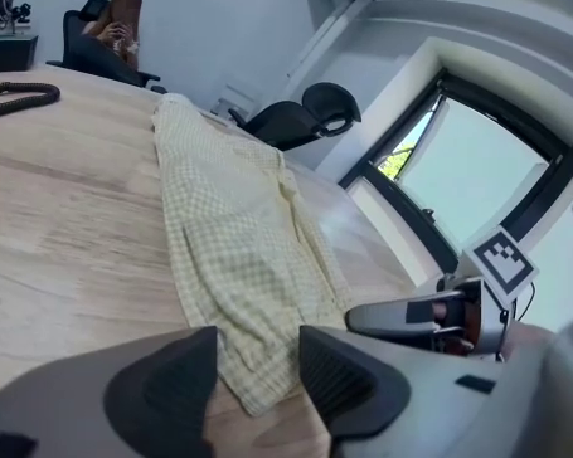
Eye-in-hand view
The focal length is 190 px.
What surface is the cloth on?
The cloth is on a light wooden tabletop.
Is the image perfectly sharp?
No, the image looks somewhat soft and blurry.
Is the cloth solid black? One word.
No
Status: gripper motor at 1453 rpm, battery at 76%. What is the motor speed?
The gripper motor speed is 1453 rpm.
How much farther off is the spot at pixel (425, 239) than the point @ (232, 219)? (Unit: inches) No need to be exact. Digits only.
30
